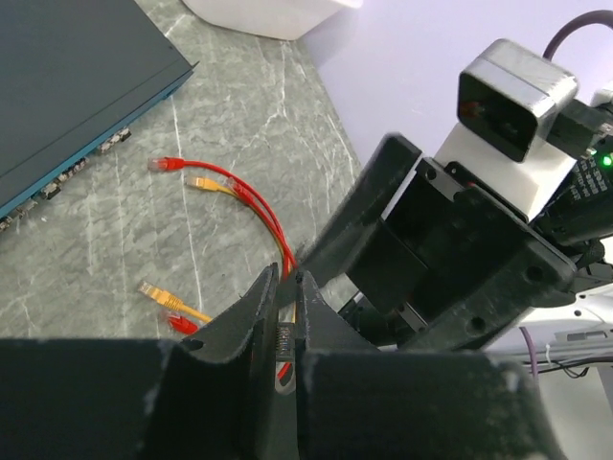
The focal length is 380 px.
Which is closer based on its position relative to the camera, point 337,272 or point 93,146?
point 337,272

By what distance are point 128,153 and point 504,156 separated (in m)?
0.36

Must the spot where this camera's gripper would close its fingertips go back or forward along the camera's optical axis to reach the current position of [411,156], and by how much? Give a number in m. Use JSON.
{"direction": "forward", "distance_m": 0.037}

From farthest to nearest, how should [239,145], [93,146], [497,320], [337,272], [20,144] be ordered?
[239,145] → [93,146] → [20,144] → [337,272] → [497,320]

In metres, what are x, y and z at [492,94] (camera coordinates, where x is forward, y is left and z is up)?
(0.153, -0.077, 0.057)

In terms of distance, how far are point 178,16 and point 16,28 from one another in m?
0.25

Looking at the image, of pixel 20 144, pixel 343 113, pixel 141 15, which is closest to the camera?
pixel 20 144

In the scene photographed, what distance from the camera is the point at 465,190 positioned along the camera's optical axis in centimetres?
18.0

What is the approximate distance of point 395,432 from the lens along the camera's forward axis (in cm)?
2.9

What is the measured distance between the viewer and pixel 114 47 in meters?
0.37

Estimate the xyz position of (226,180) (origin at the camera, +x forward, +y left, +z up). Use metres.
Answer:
(0.483, 0.101, 0.067)

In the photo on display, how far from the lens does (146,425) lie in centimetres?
3.0

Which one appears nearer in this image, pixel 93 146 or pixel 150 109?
pixel 93 146

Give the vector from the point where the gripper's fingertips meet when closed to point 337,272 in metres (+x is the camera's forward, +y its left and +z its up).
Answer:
(0.067, -0.025, -0.005)

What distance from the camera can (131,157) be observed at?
394 mm

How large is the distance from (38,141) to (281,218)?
31.1 cm

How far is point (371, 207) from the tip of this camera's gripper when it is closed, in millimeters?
67

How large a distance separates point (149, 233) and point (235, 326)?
0.33 metres

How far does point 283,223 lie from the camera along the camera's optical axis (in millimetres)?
542

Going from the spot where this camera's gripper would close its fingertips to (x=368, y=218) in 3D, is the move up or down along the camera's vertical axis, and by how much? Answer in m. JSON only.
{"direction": "up", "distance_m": 0.025}

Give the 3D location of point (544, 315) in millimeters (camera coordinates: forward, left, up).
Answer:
(439, -283, -99)

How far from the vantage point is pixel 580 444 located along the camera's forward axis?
77.5 cm

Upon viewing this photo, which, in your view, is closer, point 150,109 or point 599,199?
point 599,199

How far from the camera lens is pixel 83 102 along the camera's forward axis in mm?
327

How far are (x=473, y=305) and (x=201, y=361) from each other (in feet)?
0.50

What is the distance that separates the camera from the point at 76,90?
325 mm

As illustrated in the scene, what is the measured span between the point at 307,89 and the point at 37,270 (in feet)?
1.84
